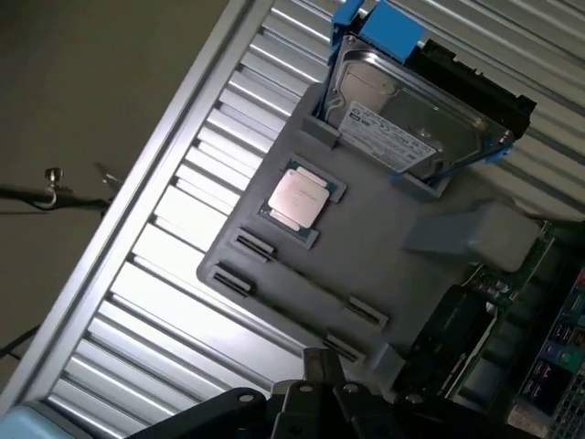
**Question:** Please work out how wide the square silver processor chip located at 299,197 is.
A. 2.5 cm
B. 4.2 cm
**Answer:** B. 4.2 cm

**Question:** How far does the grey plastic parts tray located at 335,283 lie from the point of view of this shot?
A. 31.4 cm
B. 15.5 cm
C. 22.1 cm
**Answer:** A. 31.4 cm

